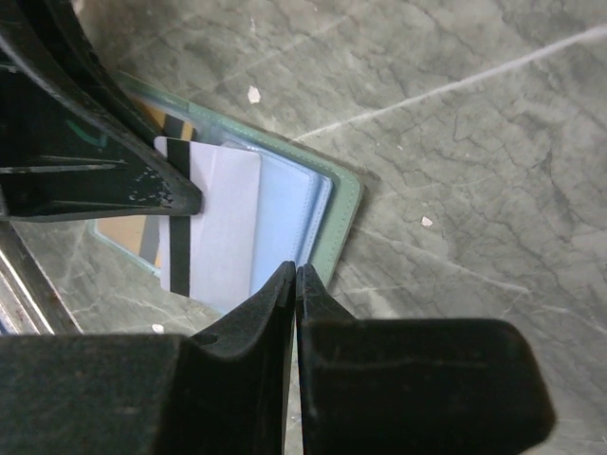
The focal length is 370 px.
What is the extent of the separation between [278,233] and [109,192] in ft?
0.261

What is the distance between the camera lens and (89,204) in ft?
0.557

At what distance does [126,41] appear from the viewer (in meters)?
0.201

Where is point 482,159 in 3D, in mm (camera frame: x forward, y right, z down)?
(141, 65, -25)

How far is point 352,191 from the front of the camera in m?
0.162

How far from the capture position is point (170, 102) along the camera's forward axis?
0.192 meters

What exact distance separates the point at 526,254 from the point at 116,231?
0.220m

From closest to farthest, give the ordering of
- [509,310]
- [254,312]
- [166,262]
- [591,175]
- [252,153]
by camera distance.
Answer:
1. [254,312]
2. [591,175]
3. [509,310]
4. [252,153]
5. [166,262]

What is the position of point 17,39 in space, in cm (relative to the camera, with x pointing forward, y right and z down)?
(13.3, -10.5, -6.7)

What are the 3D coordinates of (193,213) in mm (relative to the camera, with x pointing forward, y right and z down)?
(182, -57, -5)

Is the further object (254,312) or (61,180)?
(61,180)

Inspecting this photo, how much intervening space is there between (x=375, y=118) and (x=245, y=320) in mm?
103

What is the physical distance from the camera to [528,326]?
0.480 feet

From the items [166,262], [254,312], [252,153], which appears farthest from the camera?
[166,262]

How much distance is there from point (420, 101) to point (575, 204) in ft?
0.220

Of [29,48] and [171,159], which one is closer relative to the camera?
[29,48]

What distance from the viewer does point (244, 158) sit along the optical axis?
172 millimetres

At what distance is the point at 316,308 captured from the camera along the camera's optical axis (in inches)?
3.67

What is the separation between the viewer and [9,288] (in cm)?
30.6

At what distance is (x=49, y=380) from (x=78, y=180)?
0.522 ft

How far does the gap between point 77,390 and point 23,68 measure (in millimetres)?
151

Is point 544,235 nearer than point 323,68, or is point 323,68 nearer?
point 544,235

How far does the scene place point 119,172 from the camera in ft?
0.544
